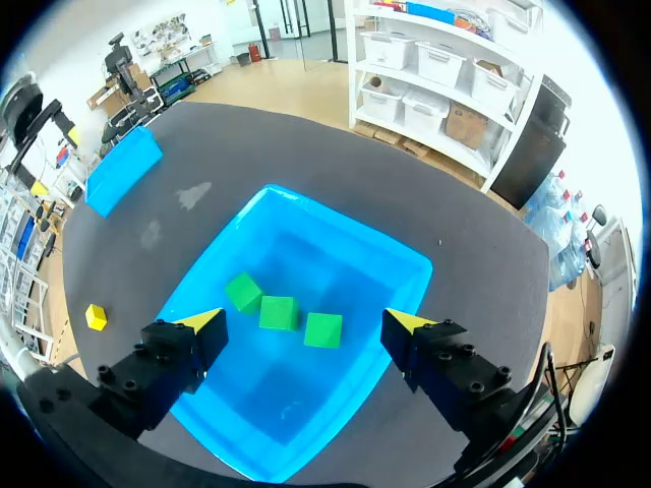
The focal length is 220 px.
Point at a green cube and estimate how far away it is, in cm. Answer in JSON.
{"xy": [323, 325], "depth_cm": 16.9}
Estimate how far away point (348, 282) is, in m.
0.217
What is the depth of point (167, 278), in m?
0.247
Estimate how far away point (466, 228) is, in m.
0.236
